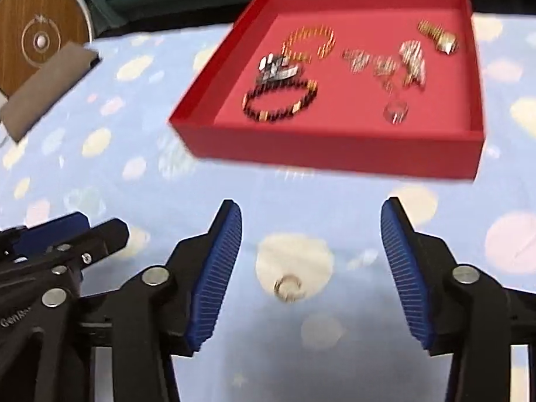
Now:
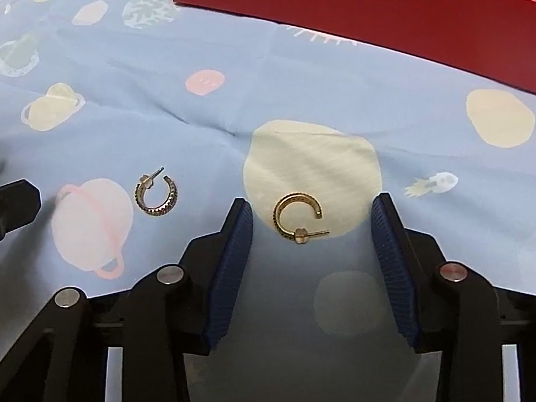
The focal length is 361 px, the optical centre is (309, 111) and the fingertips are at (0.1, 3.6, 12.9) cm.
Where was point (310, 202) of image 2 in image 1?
[294, 279]
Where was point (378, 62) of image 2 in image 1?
[330, 184]
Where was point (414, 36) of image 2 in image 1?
[348, 165]
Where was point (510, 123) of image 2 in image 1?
[419, 209]
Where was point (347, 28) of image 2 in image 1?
[307, 165]
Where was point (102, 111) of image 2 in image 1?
[164, 241]
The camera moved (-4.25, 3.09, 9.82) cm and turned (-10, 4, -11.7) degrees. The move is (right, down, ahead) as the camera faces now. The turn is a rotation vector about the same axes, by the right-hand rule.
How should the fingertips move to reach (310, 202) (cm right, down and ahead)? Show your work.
In image 1: (294, 279)
Lens distortion: too large to triangulate
Depth ≈ 12.7 cm
Right of the camera = (x − centre x) × depth / focal length = (310 − 309) × 12.7 / 361 = 0.0 cm
Down from the camera = (y − centre y) × depth / focal length = (202 − 111) × 12.7 / 361 = 3.2 cm
From the fingertips = (right, down, depth) − fingertips = (0.0, 3.2, 12.7) − (0.1, 3.6, 12.9) = (-0.1, -0.4, -0.2) cm
Would closing now pinch that exact spot? yes
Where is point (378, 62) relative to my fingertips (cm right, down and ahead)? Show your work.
In image 1: (330, 184)
Lens distortion: small
With the camera's turn undone = (330, 184) rotated by (10, -4, 11.7) degrees = (296, 121)
Disparity in x = 296 − 378 = -82 px
Pixels from centre = 296 − 309 = -13 px
Depth = (focal length × move right − pixels from centre × move ahead) / disparity = (361 × (-4.25) − (-13) × 9.82) / (-82) = (-1534.25 − (-127.66)) / (-82) = -1406.59 / (-82) = 17.2 cm
Right of the camera ≈ 3.4 cm
Down from the camera ≈ -2.4 cm
From the fingertips = (right, down, depth) − fingertips = (3.4, -2.4, 17.2) − (0.1, 3.6, 12.9) = (3.3, -6.0, 4.3) cm
Would closing now pinch that exact spot? no
